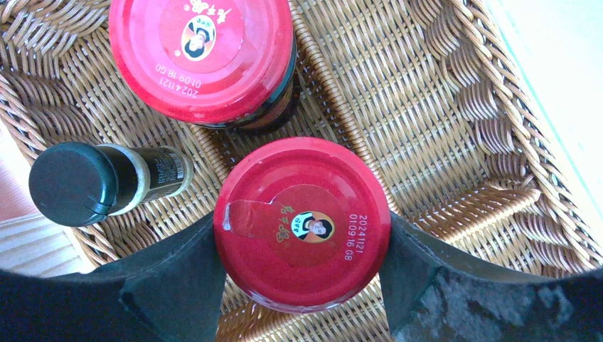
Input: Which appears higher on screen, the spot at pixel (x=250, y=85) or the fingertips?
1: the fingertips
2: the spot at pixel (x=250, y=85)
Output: 2
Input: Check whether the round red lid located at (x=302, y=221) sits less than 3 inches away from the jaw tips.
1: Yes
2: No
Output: 1
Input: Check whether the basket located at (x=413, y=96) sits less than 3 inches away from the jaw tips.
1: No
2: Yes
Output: 1
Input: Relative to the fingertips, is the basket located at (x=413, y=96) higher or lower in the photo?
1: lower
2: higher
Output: 2
